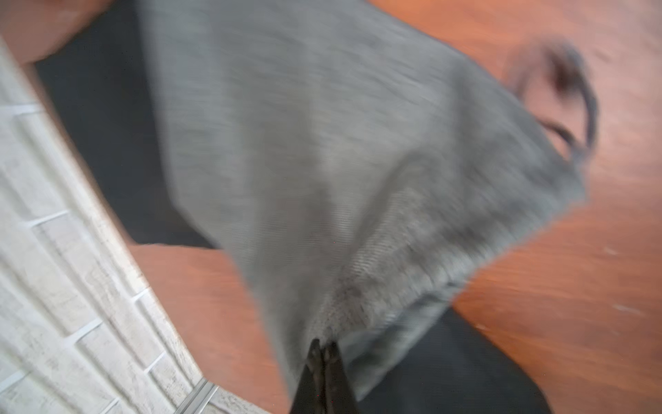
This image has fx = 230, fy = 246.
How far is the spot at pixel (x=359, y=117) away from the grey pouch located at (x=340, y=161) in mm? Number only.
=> 27
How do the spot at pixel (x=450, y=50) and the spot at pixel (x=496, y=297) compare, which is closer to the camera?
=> spot at pixel (x=450, y=50)
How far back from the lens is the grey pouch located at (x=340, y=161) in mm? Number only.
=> 147
